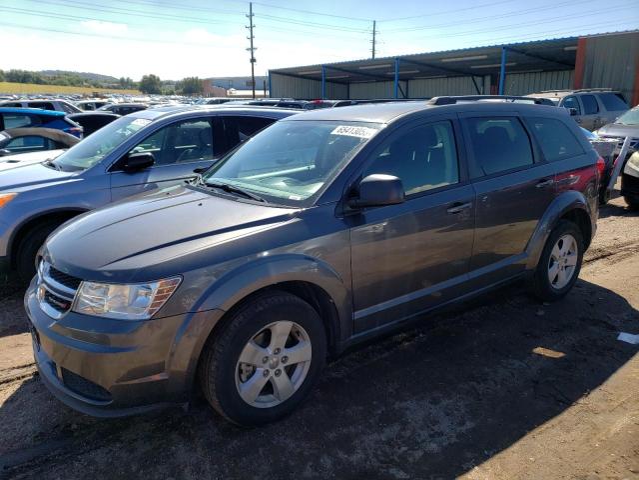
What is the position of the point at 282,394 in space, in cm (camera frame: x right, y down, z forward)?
(-22, 90, 287)

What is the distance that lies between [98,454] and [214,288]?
1.14 meters

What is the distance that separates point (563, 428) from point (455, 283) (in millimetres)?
1176

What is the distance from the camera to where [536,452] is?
2.66m

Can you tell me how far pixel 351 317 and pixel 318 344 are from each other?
30 centimetres

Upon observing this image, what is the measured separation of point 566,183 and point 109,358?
3.95 meters

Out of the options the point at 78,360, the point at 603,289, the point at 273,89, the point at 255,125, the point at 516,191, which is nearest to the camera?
the point at 78,360

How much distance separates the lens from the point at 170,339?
2430 millimetres

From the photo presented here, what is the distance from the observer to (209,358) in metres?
2.59

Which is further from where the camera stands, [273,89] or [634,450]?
[273,89]

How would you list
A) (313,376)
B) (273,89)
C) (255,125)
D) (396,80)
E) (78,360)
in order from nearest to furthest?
(78,360)
(313,376)
(255,125)
(396,80)
(273,89)

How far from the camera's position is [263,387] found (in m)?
2.80

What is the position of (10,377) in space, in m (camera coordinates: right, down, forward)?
(-2.17, 0.97, 3.46)

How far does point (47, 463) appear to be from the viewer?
2594 millimetres

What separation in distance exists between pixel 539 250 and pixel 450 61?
91.3 feet

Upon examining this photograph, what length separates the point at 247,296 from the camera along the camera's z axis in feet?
8.68

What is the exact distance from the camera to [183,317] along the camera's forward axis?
243 cm

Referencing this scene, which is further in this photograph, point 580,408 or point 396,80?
point 396,80

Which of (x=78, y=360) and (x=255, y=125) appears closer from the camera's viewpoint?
(x=78, y=360)

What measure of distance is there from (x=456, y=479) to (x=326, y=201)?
1.65 meters

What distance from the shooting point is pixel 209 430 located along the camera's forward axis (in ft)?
9.41

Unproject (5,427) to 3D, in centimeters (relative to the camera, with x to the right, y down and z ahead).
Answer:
(-185, 110, 290)

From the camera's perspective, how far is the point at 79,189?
16.0 feet
